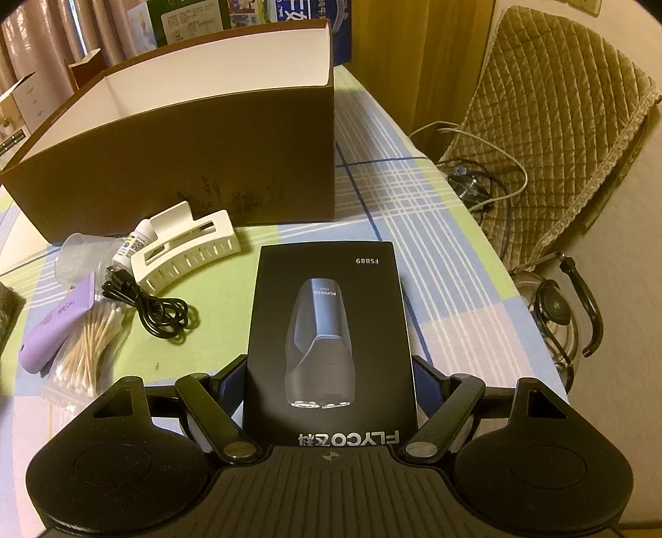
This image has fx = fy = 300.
How big is the depth gap between point <230, 121> and the black shaver box near <331, 331>? Roughly is fine. Reply in plain English.
That's about 3 centimeters.
How big is the depth gap between the dropper bottle near <133, 248> and the open brown carton near <186, 157>? Roughly is fine. Reply in plain English.
That's about 3 centimeters.
How big is the depth gap between the quilted chair near <559, 124> and the white slotted holder near <186, 253>? Roughly is fine. Reply in plain English.
That's about 21 centimeters.
